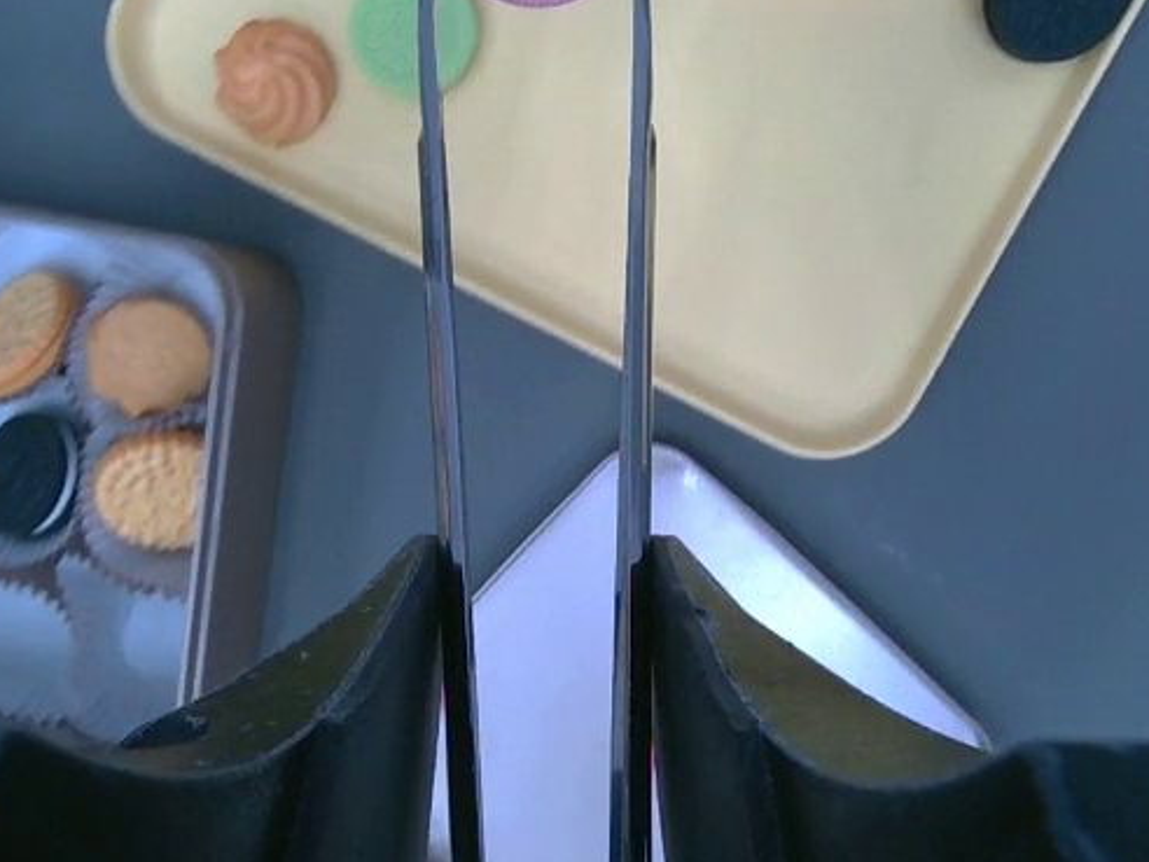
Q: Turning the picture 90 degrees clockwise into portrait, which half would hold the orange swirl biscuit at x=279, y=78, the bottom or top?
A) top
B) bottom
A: A
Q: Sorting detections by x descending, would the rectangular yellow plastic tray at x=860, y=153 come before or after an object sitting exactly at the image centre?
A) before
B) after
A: A
